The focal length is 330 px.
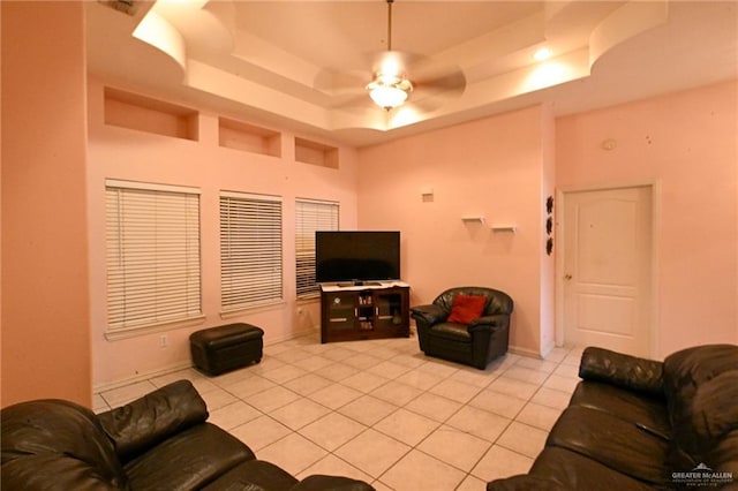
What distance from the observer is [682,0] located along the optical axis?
7.53 feet

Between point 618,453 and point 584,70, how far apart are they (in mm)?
3475

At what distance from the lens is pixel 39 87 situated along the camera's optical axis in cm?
185

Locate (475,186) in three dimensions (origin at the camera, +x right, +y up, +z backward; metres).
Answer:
(1.51, 0.84, -4.71)

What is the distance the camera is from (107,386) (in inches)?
134

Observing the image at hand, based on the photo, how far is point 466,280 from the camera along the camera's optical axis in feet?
15.7

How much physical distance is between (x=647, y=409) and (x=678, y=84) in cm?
353

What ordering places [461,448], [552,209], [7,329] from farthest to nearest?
[552,209]
[461,448]
[7,329]

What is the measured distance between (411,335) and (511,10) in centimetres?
420

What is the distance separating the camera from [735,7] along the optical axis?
7.67 feet

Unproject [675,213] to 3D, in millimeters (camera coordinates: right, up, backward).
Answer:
(3504, 363, -3795)

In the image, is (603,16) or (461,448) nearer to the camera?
(461,448)

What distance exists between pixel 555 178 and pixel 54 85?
16.9ft

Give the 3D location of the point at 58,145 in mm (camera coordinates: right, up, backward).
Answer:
(-1784, 573, -1903)

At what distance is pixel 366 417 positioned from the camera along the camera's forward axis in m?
2.84

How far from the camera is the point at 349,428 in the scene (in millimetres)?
2688

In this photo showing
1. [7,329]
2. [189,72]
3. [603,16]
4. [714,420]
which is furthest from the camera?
[189,72]

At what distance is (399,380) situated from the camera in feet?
11.7

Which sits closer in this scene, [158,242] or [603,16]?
[603,16]

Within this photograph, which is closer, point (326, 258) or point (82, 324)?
point (82, 324)

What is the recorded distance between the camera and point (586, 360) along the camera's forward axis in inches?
95.8

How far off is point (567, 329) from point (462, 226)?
2.05 meters

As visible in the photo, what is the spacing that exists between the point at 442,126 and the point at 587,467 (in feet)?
14.6
